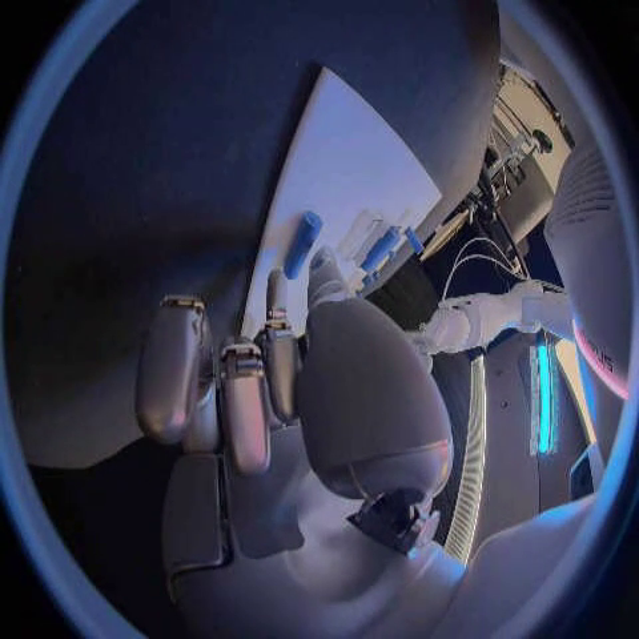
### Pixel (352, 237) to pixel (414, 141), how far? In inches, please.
Roughly 4.2 inches in a straight line.

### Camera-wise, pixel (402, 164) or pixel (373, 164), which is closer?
Pixel (373, 164) is nearer.

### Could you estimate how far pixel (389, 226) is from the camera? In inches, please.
Its depth is about 7.5 inches.

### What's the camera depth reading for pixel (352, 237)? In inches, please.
Roughly 7.6 inches.

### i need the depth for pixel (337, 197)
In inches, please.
That's 5.1 inches.

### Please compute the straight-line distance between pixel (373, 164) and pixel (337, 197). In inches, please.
~1.5 inches

